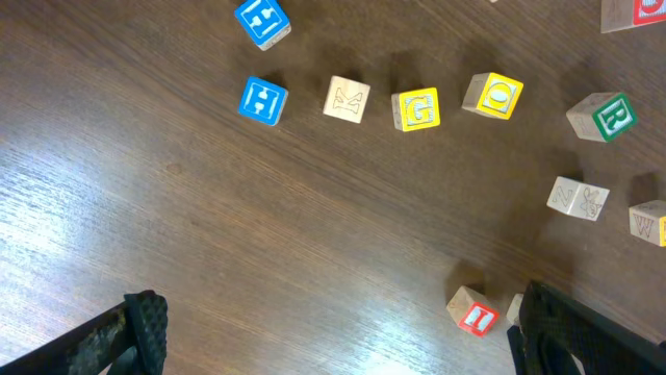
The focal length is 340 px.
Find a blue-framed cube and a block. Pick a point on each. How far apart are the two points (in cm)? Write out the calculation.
Blue-framed cube: at (264, 95), depth ≈ 26.1 cm
Block: at (493, 90), depth ≈ 26.8 cm
Gap across the image ≈ 18.1 cm
Depth gap = 26.8 - 26.1 = 0.7 cm
Straight-line distance = √(gap across the image² + depth gap²) = √(18.1² + 0.7²) = 18.1 cm
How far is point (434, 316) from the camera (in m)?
0.353
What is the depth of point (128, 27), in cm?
27.2
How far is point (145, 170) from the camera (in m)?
0.300
